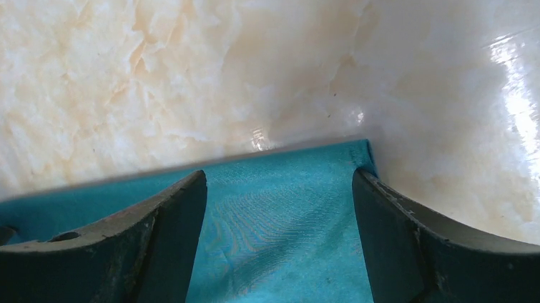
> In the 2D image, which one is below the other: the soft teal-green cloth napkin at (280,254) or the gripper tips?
The soft teal-green cloth napkin at (280,254).
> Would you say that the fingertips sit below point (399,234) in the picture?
No.
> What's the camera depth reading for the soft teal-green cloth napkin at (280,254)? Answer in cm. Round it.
19 cm.
